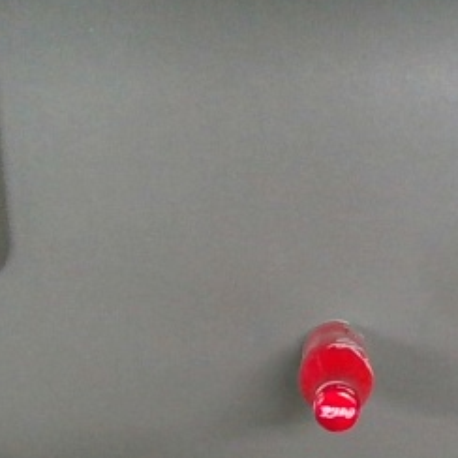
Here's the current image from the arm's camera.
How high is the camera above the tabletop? 60.9 centimeters
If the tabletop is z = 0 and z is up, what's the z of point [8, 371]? 0.0 centimeters
